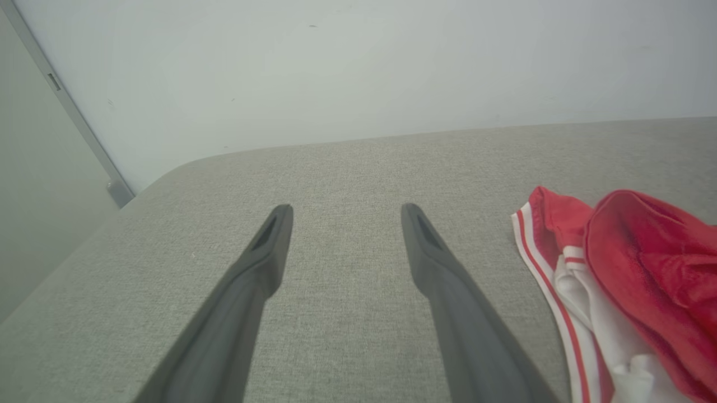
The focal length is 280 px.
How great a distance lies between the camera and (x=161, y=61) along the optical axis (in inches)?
22.52

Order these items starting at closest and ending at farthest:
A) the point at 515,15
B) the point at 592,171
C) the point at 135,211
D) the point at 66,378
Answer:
the point at 66,378 < the point at 592,171 < the point at 135,211 < the point at 515,15

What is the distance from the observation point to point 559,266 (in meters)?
0.176

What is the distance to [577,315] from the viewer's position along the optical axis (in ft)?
0.510

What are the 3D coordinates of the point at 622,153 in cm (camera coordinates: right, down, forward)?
(30.9, -4.6, 30.3)

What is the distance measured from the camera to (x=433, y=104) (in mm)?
592

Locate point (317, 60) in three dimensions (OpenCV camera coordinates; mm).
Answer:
(-81, -272, 553)

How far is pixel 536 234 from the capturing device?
0.199 m

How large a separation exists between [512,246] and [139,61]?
0.774 metres

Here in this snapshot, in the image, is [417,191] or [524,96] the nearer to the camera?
[417,191]

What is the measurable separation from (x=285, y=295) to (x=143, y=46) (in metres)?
0.657

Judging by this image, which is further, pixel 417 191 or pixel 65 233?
pixel 65 233

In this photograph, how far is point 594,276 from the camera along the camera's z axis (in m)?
0.146

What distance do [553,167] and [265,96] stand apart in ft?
1.819

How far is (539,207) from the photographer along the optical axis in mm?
198

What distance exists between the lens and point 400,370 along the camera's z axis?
0.160 metres

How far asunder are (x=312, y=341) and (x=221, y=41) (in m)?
0.600

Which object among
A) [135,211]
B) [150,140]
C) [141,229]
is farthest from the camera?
[150,140]

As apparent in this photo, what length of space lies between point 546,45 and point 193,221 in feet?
2.211

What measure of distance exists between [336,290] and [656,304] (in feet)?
0.612

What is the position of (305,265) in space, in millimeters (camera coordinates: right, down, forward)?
(-44, 61, 228)

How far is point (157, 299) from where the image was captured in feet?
0.726
